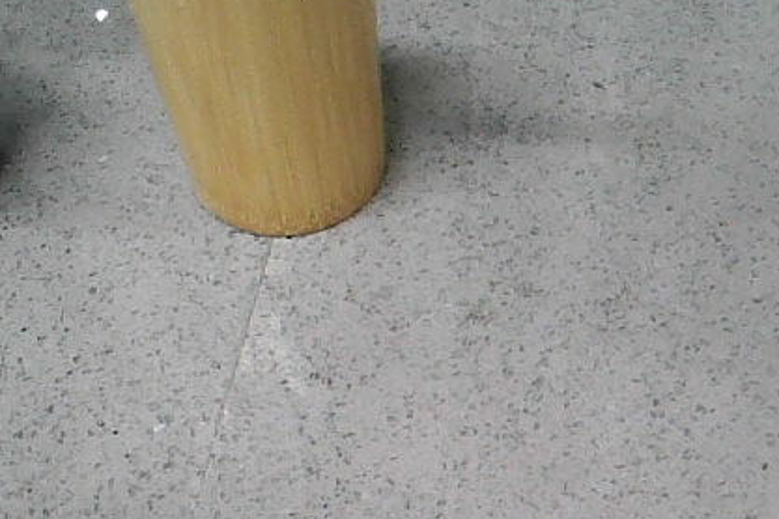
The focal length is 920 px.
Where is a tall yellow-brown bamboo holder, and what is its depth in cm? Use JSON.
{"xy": [258, 42], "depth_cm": 28.2}
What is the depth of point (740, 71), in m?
0.409
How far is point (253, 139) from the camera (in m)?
0.316
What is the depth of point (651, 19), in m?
0.427
